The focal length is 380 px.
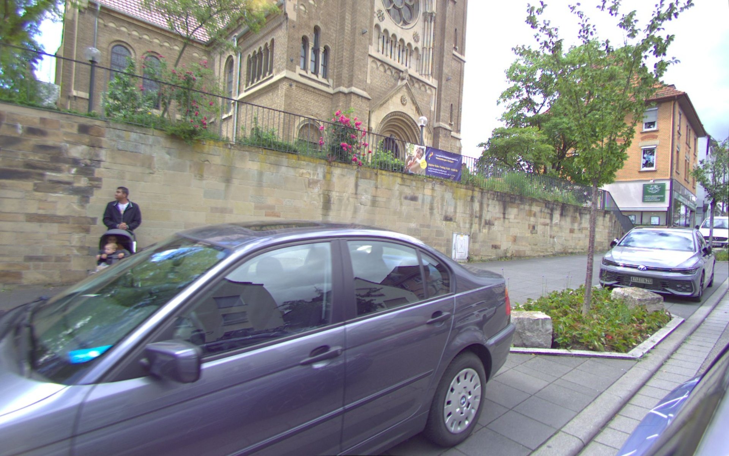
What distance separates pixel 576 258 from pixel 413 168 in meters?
7.71

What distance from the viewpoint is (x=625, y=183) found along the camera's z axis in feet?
107

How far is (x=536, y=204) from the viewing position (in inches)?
575

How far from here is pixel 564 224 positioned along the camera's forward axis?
1576cm

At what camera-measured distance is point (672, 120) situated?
99.8 feet

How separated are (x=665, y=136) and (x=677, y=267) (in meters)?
30.7

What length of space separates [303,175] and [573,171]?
2333 cm

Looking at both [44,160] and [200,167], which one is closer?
[44,160]

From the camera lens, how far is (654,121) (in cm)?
3569

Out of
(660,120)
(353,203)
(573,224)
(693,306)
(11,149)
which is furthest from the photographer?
(660,120)

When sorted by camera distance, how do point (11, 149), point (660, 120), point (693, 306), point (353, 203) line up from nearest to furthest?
point (11, 149) < point (693, 306) < point (353, 203) < point (660, 120)

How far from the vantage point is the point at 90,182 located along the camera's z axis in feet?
22.1

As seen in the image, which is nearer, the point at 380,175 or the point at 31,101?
the point at 31,101

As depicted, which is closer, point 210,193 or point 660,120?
point 210,193

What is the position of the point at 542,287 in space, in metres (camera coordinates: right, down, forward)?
(3.98, 1.34, 8.22)

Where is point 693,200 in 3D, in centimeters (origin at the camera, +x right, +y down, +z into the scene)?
(3129, -204, 3527)

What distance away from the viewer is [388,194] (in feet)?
34.6

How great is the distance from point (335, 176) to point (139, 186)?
4309mm

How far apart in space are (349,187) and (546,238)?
942 cm

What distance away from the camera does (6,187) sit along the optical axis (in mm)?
6102

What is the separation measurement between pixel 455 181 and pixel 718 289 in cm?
683

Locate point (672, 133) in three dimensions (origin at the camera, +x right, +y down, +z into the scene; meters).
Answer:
(25.23, -7.02, 30.35)

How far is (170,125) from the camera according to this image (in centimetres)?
743
